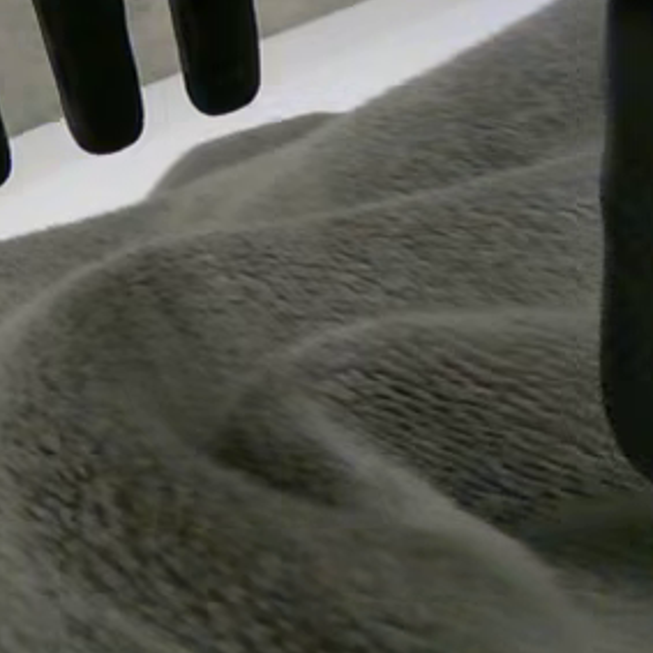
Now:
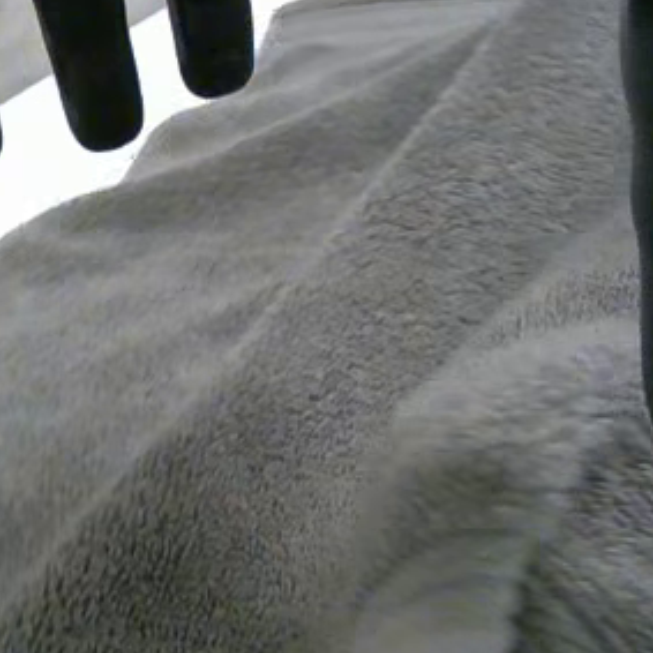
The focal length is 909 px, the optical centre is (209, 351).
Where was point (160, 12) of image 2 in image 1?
[295, 29]
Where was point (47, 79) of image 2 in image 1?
[175, 77]
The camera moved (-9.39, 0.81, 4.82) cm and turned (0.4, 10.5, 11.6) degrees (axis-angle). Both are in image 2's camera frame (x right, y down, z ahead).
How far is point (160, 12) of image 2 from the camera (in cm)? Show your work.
In image 1: (295, 29)
Lens distortion: small
Corrected for the turn = (295, 29) rotated by (-0.4, -10.5, -11.6) degrees = (63, 40)
Disparity in x = 63 - 160 = -97 px
Pixels from centre = 63 - 209 = -146 px
Depth = (focal length * move right - pixels from centre * move ahead) / disparity = (909 * (-9.39) - (-146) * 4.82) / (-97) = (-8535.51 - (-703.72)) / (-97) = -7831.79 / (-97) = 80.7 cm
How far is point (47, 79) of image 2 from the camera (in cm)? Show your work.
In image 1: (175, 77)
Lens distortion: small
Corrected for the turn = (175, 77) rotated by (-0.4, -10.5, -11.6) degrees = (-50, 106)
Disparity in x = -50 - 47 = -97 px
Pixels from centre = -50 - 209 = -259 px
Depth = (focal length * move right - pixels from centre * move ahead) / disparity = (909 * (-9.39) - (-259) * 4.82) / (-97) = (-8535.51 - (-1248.38)) / (-97) = -7287.13 / (-97) = 75.1 cm
